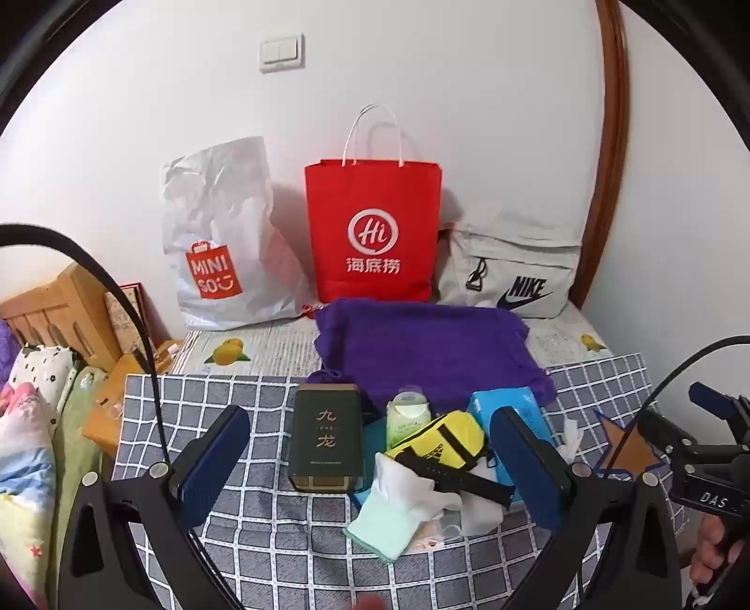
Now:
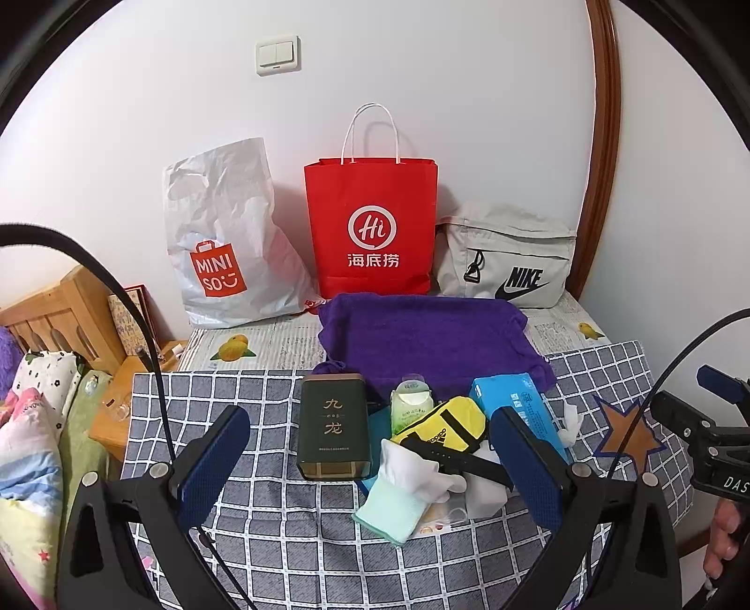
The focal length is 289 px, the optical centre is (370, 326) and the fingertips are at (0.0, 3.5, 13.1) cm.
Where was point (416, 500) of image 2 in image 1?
[410, 517]
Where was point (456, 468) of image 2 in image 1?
[451, 486]
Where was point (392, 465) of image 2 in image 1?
[385, 480]
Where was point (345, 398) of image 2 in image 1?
[339, 409]
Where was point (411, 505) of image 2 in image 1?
[404, 522]
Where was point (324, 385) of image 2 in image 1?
[318, 394]
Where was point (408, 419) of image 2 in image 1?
[403, 433]
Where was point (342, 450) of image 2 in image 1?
[335, 464]
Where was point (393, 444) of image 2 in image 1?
[388, 458]
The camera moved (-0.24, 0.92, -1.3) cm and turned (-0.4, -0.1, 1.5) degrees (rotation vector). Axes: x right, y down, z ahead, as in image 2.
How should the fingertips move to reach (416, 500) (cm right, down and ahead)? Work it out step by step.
Same point in image 1: (410, 517)
Lens distortion: too large to triangulate
Depth by eye ≈ 24.0 cm
Right of the camera ≈ 4.5 cm
Down from the camera ≈ 16.8 cm
Offset = (right, down, depth) − fingertips = (4.5, 16.8, 24.0) − (0.0, 3.5, 13.1) = (4.5, 13.3, 10.9) cm
Would closing now pinch that exact spot? no
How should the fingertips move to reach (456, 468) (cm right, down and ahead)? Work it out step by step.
Same point in image 1: (451, 486)
Lens distortion: too large to triangulate
Depth by eye ≈ 26.3 cm
Right of the camera ≈ 8.9 cm
Down from the camera ≈ 14.7 cm
Offset = (right, down, depth) − fingertips = (8.9, 14.7, 26.3) − (0.0, 3.5, 13.1) = (8.9, 11.2, 13.2) cm
Would closing now pinch that exact spot? no
